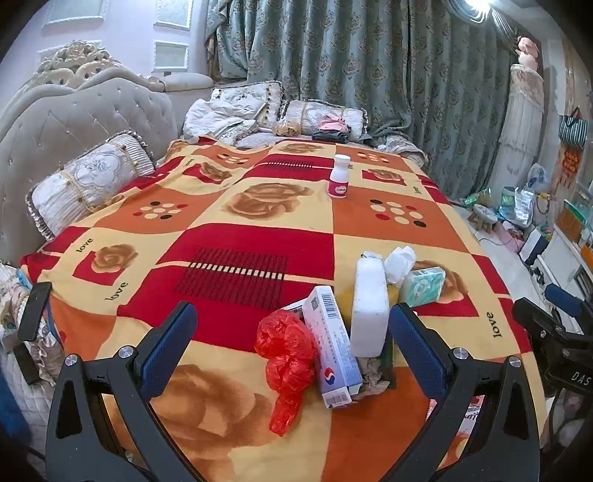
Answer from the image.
I want to know how far the spot at pixel (209, 71) is from the camera.
Answer: 1.698 metres from the camera.
Estimate the camera's range to the spot at pixel (226, 334).
Answer: Around 0.254 metres.
Any idea how far the spot at pixel (443, 292) is from the spot at pixel (364, 243)?
Answer: approx 0.176 metres
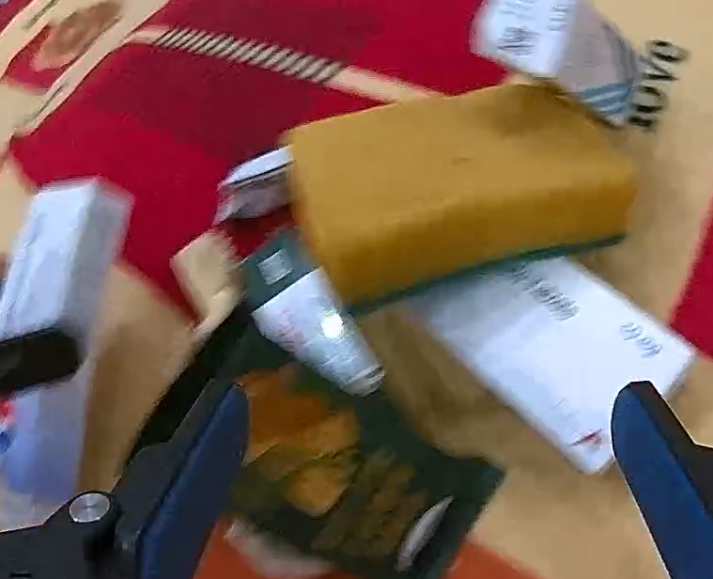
I want to know how far the spot at pixel (371, 50) is from the camera.
Answer: 0.261 metres from the camera.
Estimate the camera's range to the spot at pixel (43, 258).
Answer: Around 0.182 metres.
Any idea how far the spot at pixel (371, 50) is from the spot at pixel (97, 293)?
Answer: approx 0.168 metres
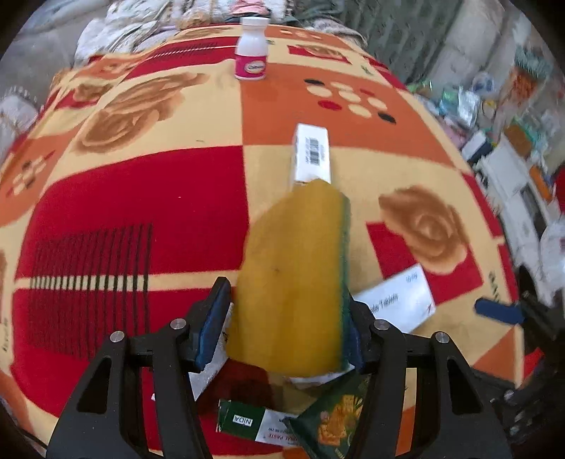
I want to know how far the spot at pixel (343, 169) is from the camera.
Answer: 0.204 metres from the camera.
Estimate the camera's range to the spot at pixel (457, 314).
Answer: Around 0.149 metres.
Any idea how far the spot at pixel (321, 245) is from the spot at pixel (430, 159)?
Answer: approx 0.280 metres
